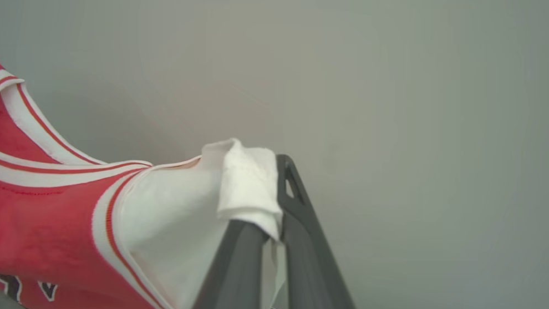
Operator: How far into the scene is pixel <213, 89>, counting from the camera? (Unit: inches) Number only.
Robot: 13.5
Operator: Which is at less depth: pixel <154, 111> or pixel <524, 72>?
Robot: pixel <524, 72>
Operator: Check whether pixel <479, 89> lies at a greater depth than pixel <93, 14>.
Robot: no
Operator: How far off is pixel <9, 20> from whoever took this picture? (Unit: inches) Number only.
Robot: 14.5
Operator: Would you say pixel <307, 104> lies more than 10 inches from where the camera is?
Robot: yes
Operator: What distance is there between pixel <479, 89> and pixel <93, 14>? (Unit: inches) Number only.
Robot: 18.0
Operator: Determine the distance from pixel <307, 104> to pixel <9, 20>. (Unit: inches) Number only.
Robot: 18.4
